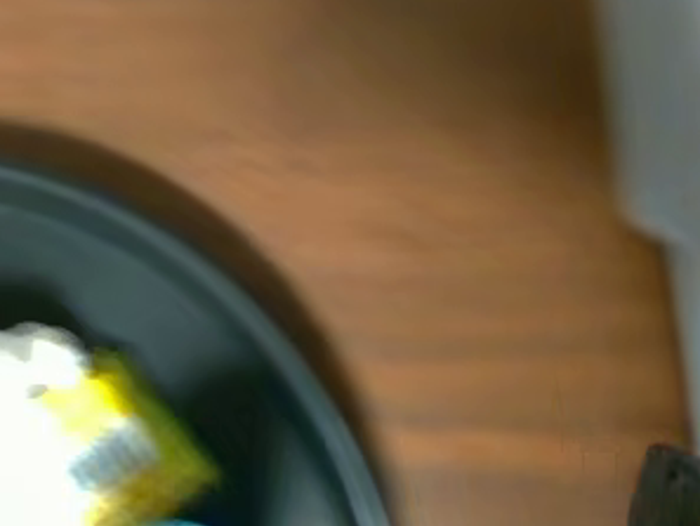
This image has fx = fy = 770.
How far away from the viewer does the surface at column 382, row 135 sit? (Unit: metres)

0.292 metres.

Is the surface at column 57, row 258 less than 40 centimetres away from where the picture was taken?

Yes.

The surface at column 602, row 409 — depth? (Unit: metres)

0.295 metres.

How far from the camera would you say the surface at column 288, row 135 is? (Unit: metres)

0.288 metres.

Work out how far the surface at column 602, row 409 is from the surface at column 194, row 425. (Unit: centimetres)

14.9 centimetres.

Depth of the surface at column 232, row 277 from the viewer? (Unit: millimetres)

283 millimetres.

